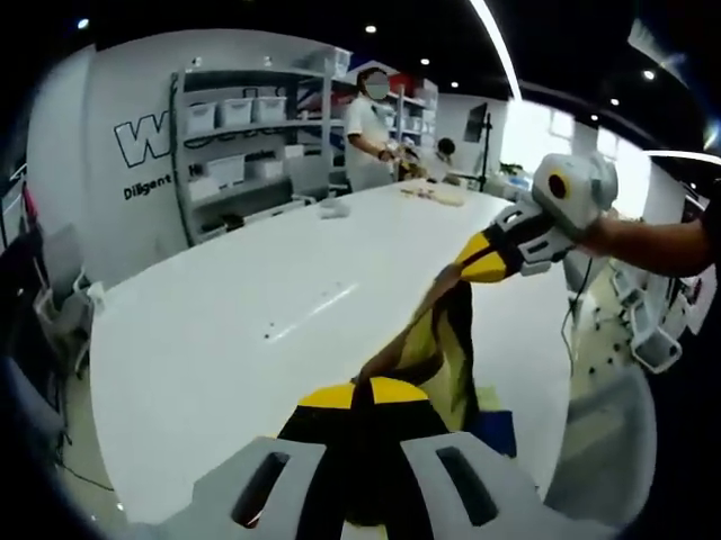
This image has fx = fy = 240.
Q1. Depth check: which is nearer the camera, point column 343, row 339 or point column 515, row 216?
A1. Point column 515, row 216.

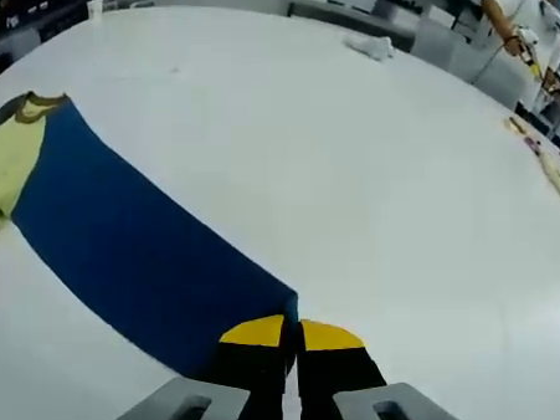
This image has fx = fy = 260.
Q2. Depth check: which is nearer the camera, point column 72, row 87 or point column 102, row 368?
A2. Point column 102, row 368.

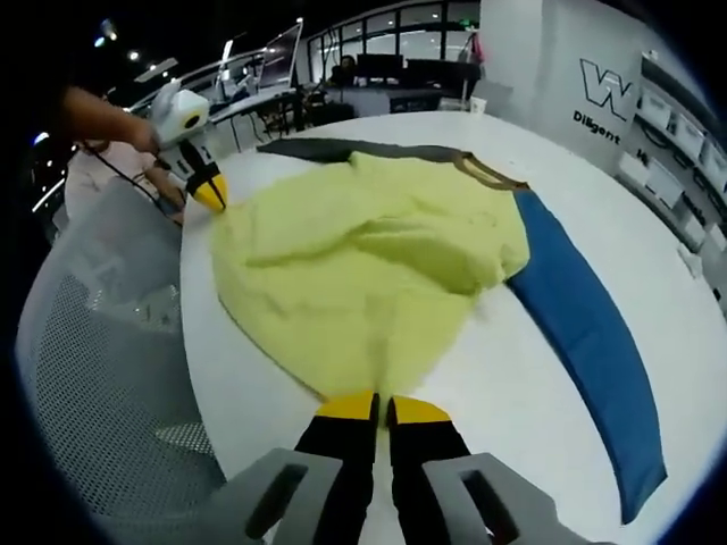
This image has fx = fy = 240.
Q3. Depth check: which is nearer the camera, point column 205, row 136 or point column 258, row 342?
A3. Point column 258, row 342.

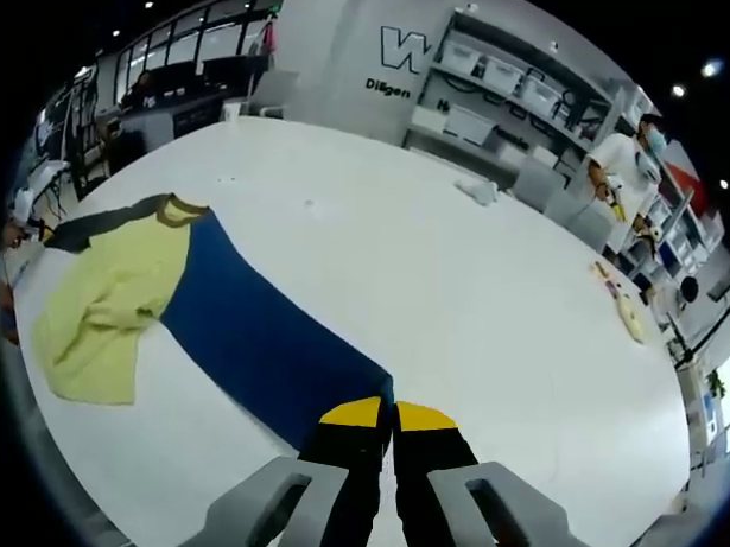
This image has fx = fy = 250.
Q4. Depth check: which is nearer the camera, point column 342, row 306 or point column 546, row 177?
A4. Point column 342, row 306.

